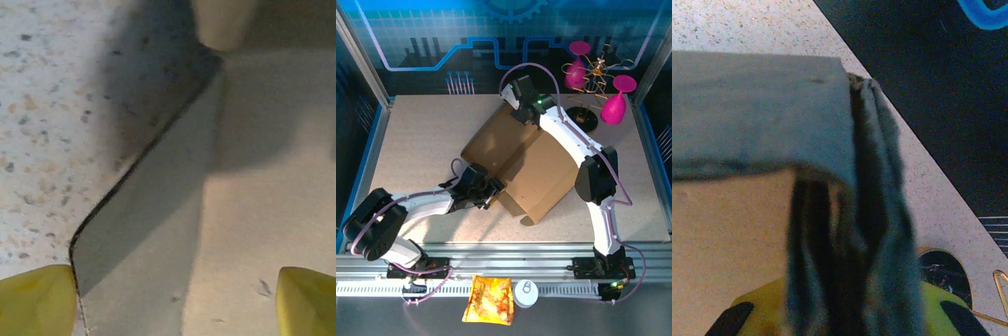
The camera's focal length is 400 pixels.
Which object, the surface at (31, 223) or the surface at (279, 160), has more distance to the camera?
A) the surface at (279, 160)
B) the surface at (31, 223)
A) the surface at (279, 160)
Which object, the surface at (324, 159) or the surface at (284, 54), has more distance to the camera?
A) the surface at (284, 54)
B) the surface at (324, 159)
B) the surface at (324, 159)
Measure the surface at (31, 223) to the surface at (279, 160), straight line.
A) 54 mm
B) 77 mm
B) 77 mm
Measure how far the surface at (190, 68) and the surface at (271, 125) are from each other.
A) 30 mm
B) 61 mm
A) 30 mm
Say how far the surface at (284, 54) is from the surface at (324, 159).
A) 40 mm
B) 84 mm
A) 40 mm
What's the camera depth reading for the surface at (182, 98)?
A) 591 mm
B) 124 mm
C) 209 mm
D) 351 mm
B) 124 mm
